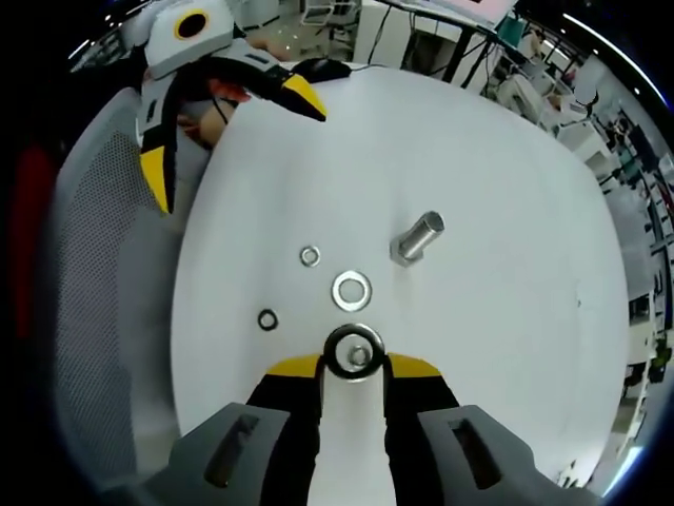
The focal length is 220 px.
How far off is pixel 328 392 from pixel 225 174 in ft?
0.841

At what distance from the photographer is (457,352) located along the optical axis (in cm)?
18.8

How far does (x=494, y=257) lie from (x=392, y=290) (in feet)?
0.456

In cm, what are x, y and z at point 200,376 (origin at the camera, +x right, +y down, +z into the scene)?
(-13.9, 11.5, 16.0)

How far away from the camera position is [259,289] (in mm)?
191

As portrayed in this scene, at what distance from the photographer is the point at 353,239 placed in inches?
8.38

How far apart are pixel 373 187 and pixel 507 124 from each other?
40.2 cm

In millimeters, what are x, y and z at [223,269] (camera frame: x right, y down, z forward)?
(-117, 11, 193)

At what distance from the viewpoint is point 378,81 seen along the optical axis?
30.9 cm

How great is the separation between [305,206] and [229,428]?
20.3 centimetres

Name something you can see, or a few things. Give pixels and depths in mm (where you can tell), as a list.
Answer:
- white worktop (506, 317): 202 mm
- large flat steel ring washer (355, 351)
- large upright hex-head steel bolt (418, 238): 168 mm

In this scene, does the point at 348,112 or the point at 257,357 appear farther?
the point at 348,112

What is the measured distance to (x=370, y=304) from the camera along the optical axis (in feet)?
0.643

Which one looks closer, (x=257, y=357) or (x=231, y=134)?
(x=257, y=357)

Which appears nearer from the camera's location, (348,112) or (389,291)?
(389,291)

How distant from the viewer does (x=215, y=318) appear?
179 mm

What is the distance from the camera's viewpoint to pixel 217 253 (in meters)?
0.197

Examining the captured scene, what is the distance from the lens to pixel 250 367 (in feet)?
0.556
